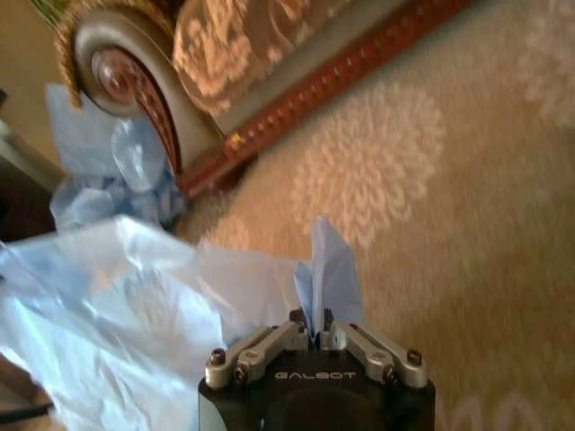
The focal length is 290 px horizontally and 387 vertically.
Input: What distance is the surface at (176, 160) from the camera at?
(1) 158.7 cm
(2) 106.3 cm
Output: 2
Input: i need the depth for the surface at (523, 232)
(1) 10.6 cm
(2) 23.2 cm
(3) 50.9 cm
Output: 3
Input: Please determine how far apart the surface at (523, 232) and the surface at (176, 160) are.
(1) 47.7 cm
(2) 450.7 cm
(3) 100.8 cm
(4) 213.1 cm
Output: 3
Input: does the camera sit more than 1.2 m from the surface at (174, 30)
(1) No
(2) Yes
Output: 1
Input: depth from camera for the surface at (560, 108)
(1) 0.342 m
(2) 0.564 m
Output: 2
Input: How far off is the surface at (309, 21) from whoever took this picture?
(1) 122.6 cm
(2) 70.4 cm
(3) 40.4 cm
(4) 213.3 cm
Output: 2
